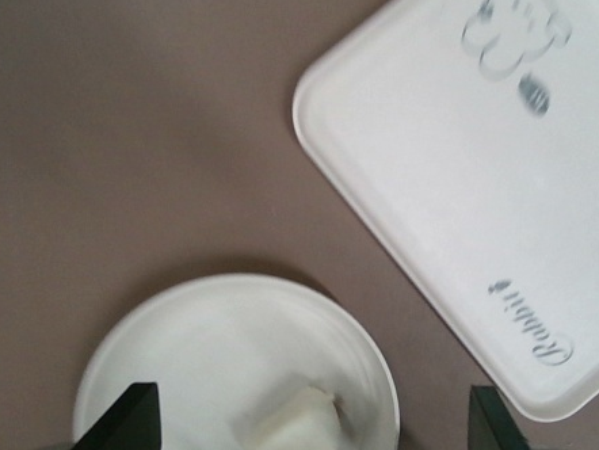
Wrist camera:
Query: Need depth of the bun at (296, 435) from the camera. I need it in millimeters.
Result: 351
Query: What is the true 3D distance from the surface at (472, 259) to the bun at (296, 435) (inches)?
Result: 6.5
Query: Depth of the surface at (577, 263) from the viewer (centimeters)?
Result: 35.2
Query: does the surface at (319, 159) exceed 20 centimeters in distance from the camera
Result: yes
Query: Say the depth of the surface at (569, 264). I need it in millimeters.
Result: 351
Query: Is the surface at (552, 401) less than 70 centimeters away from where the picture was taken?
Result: yes
